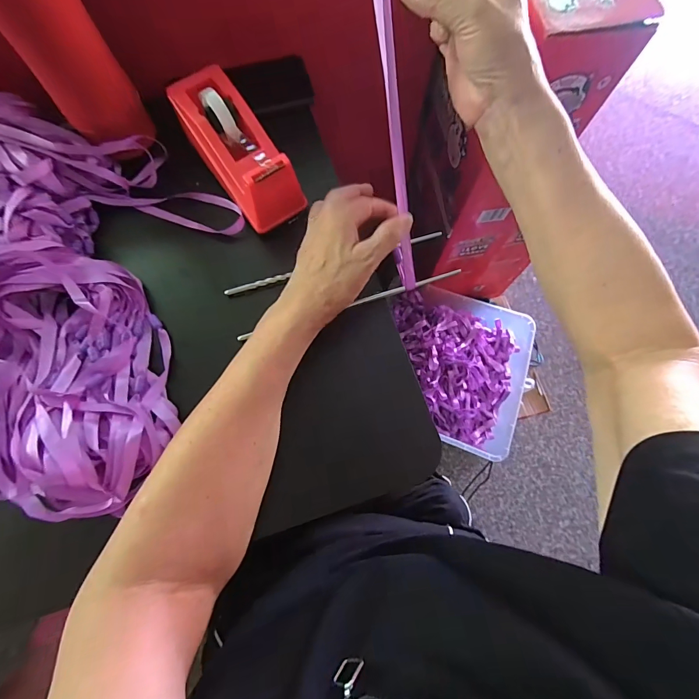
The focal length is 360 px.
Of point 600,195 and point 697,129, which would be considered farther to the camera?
point 697,129

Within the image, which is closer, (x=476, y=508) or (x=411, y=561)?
(x=411, y=561)

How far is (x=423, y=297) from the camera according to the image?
0.782 meters

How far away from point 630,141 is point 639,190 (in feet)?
0.751

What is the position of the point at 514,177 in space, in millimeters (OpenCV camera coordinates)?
(133, -139, 293)

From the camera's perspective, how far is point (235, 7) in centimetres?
44.2

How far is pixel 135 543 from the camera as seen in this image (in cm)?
23.4

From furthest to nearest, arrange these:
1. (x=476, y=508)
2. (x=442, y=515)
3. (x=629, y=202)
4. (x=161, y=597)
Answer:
(x=629, y=202), (x=476, y=508), (x=442, y=515), (x=161, y=597)

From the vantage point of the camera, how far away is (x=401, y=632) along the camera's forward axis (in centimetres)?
23.2

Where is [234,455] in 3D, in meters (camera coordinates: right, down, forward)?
(-0.083, 0.077, 0.262)

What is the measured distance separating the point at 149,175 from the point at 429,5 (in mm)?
318

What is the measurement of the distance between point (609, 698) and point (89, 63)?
1.838 feet

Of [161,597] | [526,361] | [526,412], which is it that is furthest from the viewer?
[526,412]

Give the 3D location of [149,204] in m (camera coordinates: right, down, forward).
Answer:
(-0.215, -0.157, 0.390)

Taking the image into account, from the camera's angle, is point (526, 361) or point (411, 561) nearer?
point (411, 561)

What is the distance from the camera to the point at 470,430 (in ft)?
2.345

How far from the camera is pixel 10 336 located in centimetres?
33.1

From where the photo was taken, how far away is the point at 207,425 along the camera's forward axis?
258 millimetres

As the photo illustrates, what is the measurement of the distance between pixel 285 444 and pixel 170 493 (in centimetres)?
27.3

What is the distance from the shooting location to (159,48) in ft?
1.352

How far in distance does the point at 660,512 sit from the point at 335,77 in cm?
59.4

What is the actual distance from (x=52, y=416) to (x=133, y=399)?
5.6 centimetres

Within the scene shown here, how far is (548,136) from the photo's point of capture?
26.6 cm
